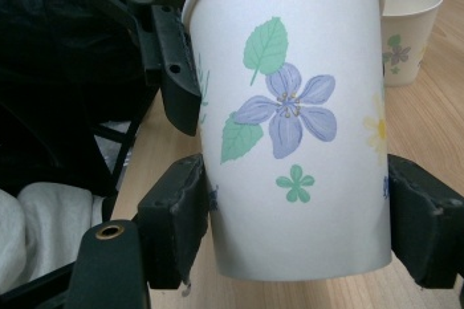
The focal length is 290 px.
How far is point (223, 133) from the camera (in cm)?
7.8
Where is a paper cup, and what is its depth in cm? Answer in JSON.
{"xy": [288, 56], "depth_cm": 7.1}
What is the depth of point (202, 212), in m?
0.08
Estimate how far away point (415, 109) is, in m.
0.28
